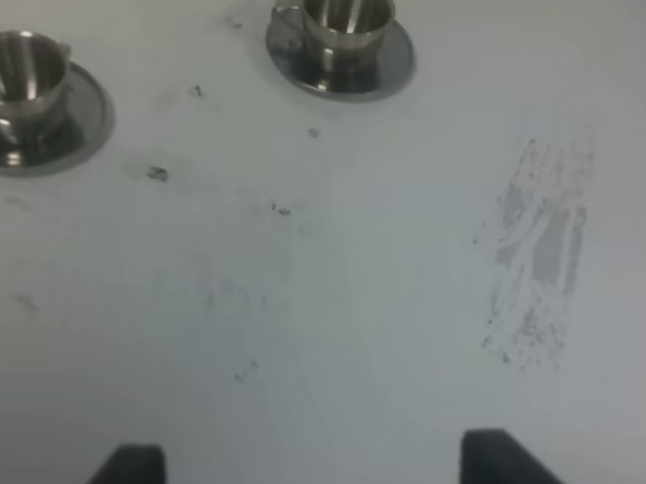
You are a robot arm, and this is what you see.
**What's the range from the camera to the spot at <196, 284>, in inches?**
Approximately 17in.

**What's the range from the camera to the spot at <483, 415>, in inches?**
Approximately 16in.

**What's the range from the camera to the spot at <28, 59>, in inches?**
Approximately 19in.

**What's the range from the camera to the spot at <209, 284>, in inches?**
Approximately 17in.

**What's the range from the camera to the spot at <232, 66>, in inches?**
Approximately 21in.

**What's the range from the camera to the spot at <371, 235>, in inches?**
Approximately 18in.

